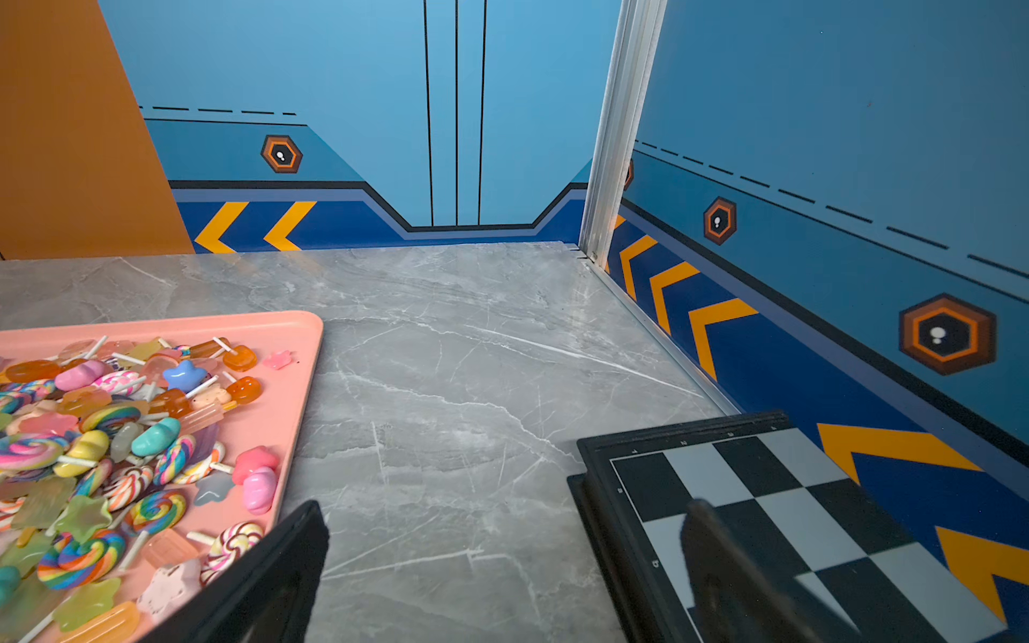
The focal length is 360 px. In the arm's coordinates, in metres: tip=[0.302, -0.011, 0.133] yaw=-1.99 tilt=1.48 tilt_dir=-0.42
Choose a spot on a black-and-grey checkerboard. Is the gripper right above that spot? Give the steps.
Black-and-grey checkerboard: at (780, 501)
Spot straight below the gripper: below the image
Error right in the image ≈ 0.158 m
Error up in the image ≈ 0.068 m
Image right, in the arm's axes = (cos(yaw), sin(yaw)) = (cos(-1.99), sin(-1.99)) = (-0.407, -0.913)
Image up, in the arm's axes = (-sin(yaw), cos(yaw)) = (0.913, -0.407)
Move = error right * image right + error up * image up = 0.158 * (-0.407, -0.913) + 0.068 * (0.913, -0.407) = (-0.002, -0.172) m
New position = tip + move = (0.302, -0.011) + (-0.002, -0.172) = (0.300, -0.183) m
Distance to move = sqrt((-0.002)^2 + (-0.172)^2) = 0.172 m
Lined up (within 0.02 m)? 0.172 >= 0.02, so no
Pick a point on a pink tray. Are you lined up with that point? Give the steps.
Pink tray: at (302, 389)
Spot straight below the gripper: below the image
Error right in the image ≈ -0.159 m
Error up in the image ≈ 0.162 m
Image right, in the arm's axes = (cos(yaw), sin(yaw)) = (cos(-1.99), sin(-1.99)) = (-0.407, -0.913)
Image up, in the arm's axes = (-sin(yaw), cos(yaw)) = (0.913, -0.407)
Move = error right * image right + error up * image up = -0.159 * (-0.407, -0.913) + 0.162 * (0.913, -0.407) = (0.213, 0.079) m
New position = tip + move = (0.302, -0.011) + (0.213, 0.079) = (0.515, 0.068) m
Distance to move = sqrt(0.213^2 + 0.079^2) = 0.227 m
Lined up (within 0.02 m)? 0.227 >= 0.02, so no
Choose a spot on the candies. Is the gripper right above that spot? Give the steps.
Candies: at (128, 441)
Spot straight below the gripper: below the image
Error right in the image ≈ -0.221 m
Error up in the image ≈ 0.089 m
Image right, in the arm's axes = (cos(yaw), sin(yaw)) = (cos(-1.99), sin(-1.99)) = (-0.407, -0.913)
Image up, in the arm's axes = (-sin(yaw), cos(yaw)) = (0.913, -0.407)
Move = error right * image right + error up * image up = -0.221 * (-0.407, -0.913) + 0.089 * (0.913, -0.407) = (0.171, 0.166) m
New position = tip + move = (0.302, -0.011) + (0.171, 0.166) = (0.473, 0.155) m
Distance to move = sqrt(0.171^2 + 0.166^2) = 0.238 m
Lined up (within 0.02 m)? 0.238 >= 0.02, so no
